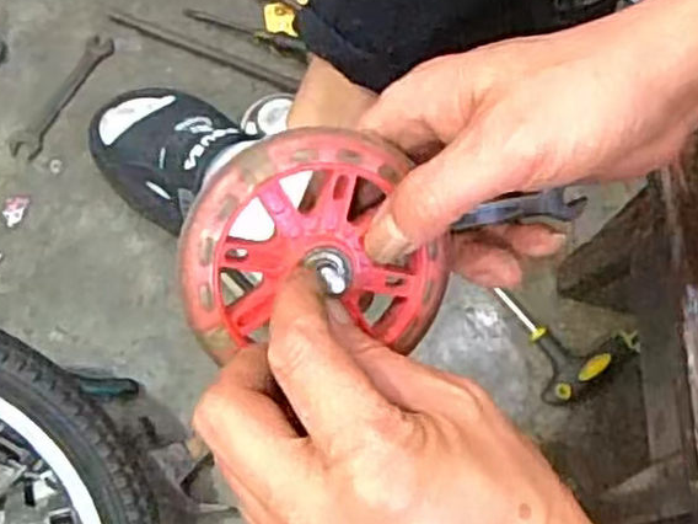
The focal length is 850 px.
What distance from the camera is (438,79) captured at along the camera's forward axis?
311mm

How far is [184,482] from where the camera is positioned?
65.7cm

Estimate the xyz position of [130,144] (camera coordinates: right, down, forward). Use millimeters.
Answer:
(-180, -97, 692)

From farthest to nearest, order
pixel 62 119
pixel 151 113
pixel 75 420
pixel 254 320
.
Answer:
pixel 62 119, pixel 151 113, pixel 75 420, pixel 254 320

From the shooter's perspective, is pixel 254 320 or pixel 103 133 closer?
pixel 254 320

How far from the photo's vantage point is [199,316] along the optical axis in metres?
0.318

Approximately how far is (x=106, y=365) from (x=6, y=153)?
232 millimetres

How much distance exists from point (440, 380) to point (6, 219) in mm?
588

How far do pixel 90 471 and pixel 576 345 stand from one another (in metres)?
0.397

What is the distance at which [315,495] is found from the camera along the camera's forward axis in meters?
0.258

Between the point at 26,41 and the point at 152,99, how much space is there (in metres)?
0.180

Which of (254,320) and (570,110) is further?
(254,320)

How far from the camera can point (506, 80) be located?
0.297 m

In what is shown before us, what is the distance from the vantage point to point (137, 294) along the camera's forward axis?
74.0 cm

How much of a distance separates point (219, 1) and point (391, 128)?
56.9 centimetres

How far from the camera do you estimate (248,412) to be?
26.7 centimetres

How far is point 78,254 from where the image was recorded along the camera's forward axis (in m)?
0.750

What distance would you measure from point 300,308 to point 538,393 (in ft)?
1.536

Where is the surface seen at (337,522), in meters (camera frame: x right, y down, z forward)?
(-0.004, 0.077, 0.255)

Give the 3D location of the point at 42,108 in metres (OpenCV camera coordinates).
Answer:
(-0.292, -0.146, 0.796)

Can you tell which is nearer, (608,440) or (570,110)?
(570,110)

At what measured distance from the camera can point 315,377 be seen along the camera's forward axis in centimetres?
25.8

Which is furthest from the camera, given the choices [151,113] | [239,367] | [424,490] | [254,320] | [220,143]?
[151,113]
